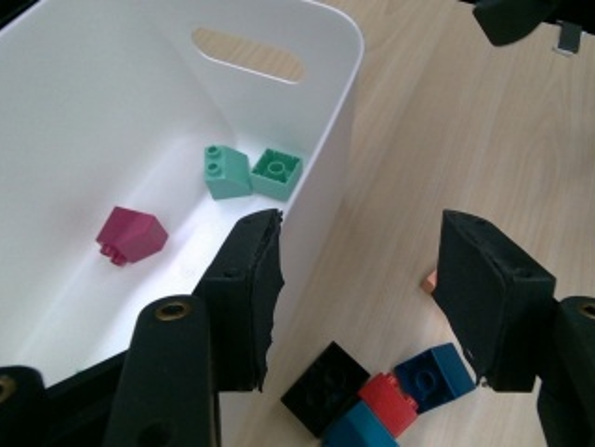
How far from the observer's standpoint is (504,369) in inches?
2.65

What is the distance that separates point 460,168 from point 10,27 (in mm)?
318

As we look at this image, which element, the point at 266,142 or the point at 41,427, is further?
the point at 266,142

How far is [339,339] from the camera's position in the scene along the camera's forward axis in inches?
10.96

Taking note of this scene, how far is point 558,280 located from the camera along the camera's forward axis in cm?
28.7

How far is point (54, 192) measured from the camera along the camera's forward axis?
28.2cm

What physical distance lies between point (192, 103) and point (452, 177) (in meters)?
0.226

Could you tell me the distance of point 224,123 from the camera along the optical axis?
0.349m

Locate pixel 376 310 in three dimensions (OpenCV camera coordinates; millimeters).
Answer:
(57, 62, 286)

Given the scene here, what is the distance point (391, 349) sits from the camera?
273 mm

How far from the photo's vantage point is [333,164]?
0.220m

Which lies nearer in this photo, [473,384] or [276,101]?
[473,384]

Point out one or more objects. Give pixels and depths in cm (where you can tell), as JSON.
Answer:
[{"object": "bin wall", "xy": [328, 187]}, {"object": "black brick", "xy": [333, 379], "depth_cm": 24.7}]

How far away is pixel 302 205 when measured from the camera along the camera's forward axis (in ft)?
0.595

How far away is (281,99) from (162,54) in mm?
93

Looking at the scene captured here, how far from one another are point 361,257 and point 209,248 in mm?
116

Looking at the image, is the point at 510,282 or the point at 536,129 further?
the point at 536,129

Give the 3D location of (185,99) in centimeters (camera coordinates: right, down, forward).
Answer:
(-9.1, -10.1, 33.6)
